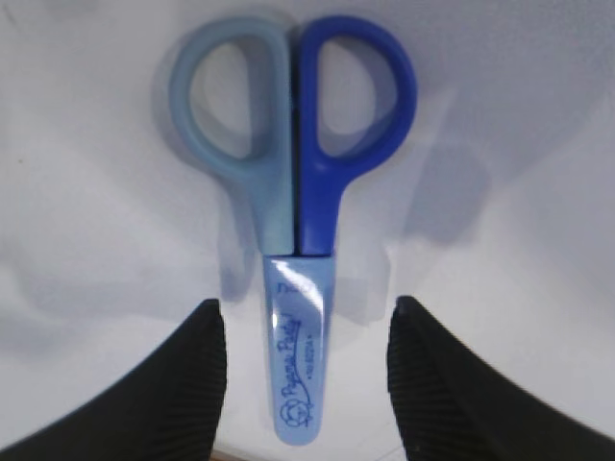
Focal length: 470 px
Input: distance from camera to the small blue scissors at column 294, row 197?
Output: 11.1 centimetres
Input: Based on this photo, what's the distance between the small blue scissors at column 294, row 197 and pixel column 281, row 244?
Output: 1.2 centimetres
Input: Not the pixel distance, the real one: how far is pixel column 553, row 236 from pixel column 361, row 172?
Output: 5.4 centimetres
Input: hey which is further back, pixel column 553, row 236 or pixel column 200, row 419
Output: pixel column 553, row 236
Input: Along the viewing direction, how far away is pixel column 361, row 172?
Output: 10.8 centimetres
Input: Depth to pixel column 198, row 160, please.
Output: 11.0 centimetres
